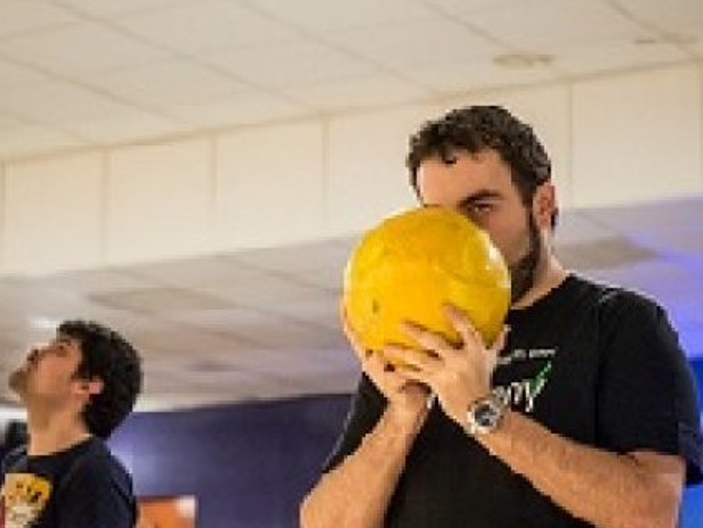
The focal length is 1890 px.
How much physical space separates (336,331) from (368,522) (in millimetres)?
7475

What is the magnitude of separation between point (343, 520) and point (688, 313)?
23.7 ft

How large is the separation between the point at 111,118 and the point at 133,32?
1.20 meters

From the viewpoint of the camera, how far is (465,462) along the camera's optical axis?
7.79 ft

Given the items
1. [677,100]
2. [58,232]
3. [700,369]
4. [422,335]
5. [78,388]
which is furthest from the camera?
[700,369]

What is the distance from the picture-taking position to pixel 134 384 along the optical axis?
4.32 meters

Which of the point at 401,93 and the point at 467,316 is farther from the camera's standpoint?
the point at 401,93

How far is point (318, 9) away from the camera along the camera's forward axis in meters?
6.24

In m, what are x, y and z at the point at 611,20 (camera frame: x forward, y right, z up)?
(6.39, 0.87, 0.82)

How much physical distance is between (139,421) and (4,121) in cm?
589

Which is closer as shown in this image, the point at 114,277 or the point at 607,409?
the point at 607,409

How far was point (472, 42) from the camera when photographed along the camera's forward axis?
21.6ft

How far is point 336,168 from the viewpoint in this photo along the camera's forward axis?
25.0 feet

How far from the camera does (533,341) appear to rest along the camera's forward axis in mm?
2428

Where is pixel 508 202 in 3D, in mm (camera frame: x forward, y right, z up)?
(2406, 200, 78)

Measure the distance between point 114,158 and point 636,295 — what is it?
5865 millimetres

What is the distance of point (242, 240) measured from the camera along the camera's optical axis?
25.7 feet

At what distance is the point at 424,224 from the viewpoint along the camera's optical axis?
2.23 metres

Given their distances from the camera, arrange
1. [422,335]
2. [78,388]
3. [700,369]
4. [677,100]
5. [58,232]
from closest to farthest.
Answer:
1. [422,335]
2. [78,388]
3. [677,100]
4. [58,232]
5. [700,369]

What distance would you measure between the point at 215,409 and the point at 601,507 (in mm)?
10688

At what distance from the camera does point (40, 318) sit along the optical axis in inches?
372

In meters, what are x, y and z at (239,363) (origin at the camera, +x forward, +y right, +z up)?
(11.00, -0.66, -0.58)

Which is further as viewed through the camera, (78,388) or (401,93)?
(401,93)
